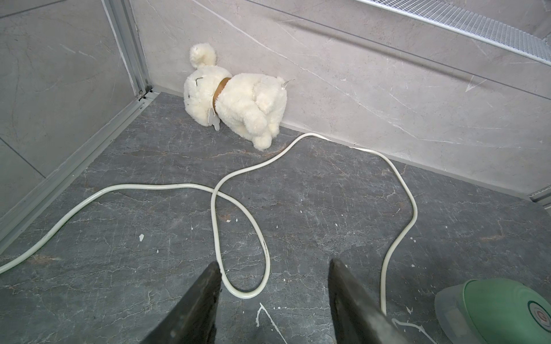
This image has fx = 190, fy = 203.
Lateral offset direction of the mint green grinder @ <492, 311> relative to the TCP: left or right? right
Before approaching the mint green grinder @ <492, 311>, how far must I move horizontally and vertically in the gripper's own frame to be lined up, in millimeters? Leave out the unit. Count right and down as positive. (278, 180)
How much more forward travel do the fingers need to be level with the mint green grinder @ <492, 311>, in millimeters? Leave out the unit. 77
